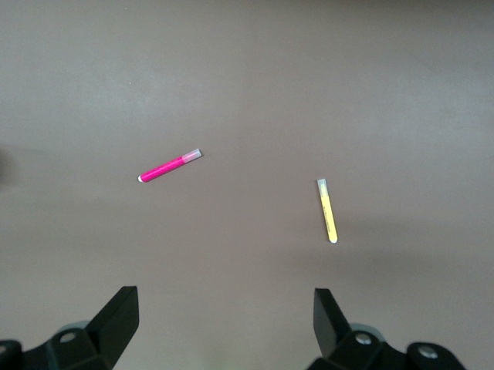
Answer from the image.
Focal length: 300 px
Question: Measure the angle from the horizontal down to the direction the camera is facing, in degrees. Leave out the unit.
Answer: 82

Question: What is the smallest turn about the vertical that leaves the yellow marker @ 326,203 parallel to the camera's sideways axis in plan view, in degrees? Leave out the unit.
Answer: 76

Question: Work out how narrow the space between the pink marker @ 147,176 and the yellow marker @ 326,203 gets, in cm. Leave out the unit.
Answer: 23.2

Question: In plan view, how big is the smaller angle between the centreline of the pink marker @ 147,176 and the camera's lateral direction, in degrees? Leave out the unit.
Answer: 24

